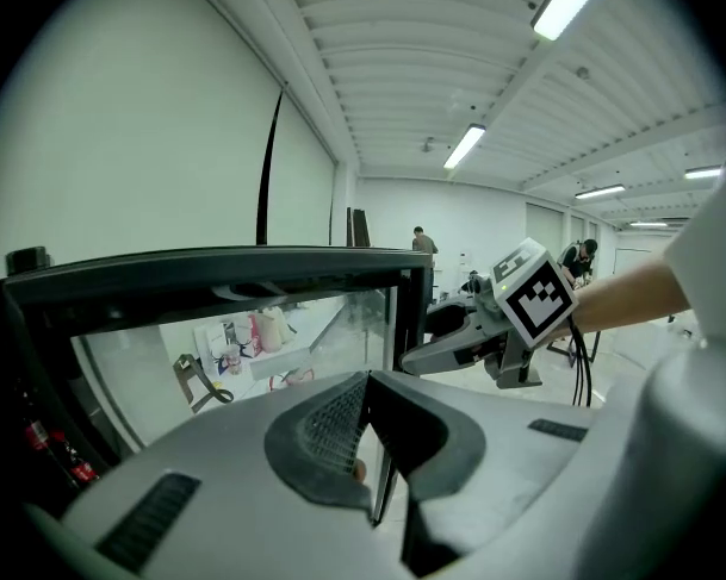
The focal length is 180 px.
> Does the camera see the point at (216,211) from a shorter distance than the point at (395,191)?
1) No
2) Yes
2
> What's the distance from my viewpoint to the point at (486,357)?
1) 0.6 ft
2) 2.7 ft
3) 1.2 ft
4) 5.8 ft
1
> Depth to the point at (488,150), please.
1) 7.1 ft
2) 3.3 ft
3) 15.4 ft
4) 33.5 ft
1
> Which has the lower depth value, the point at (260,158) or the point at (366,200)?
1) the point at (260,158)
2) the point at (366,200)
1
